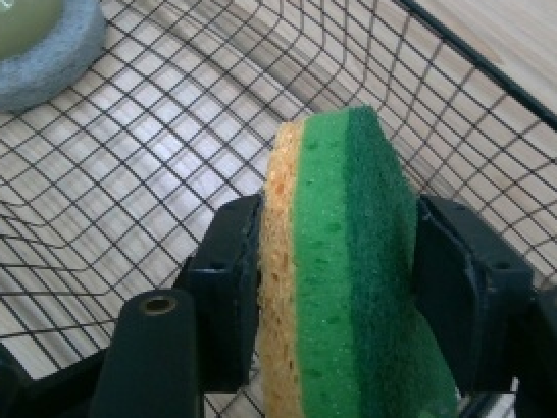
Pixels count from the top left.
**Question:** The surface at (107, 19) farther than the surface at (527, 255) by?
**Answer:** 0.04m

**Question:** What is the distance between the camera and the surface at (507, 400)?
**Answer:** 0.17m

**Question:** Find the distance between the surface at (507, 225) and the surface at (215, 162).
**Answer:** 0.13m

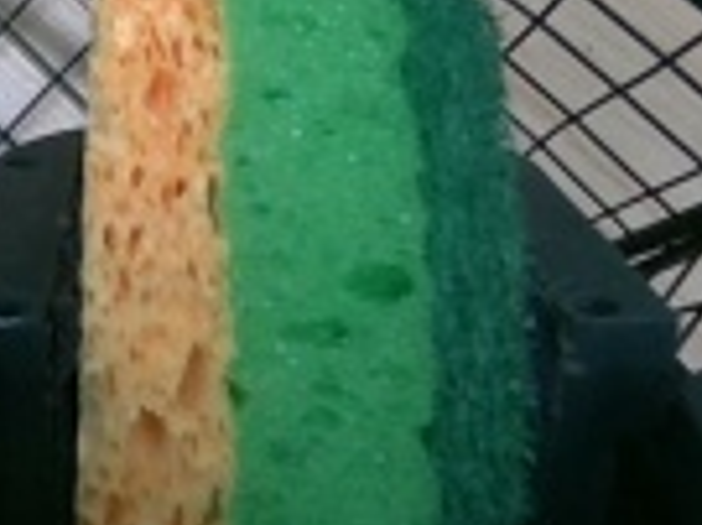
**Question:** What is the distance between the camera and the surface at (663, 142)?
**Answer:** 0.20m

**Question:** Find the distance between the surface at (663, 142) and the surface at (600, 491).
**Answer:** 0.12m

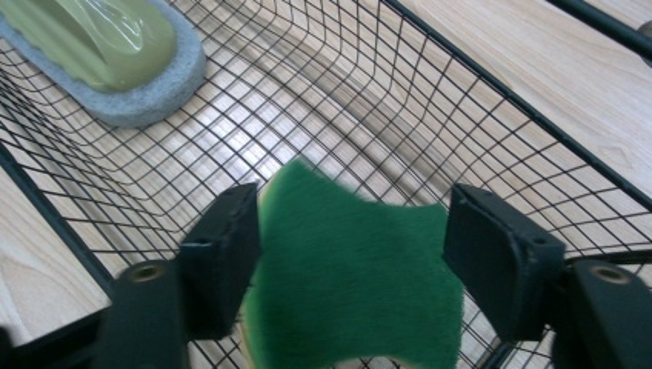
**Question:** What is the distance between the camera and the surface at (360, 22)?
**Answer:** 0.23m

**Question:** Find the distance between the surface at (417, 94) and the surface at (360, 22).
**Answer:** 0.07m

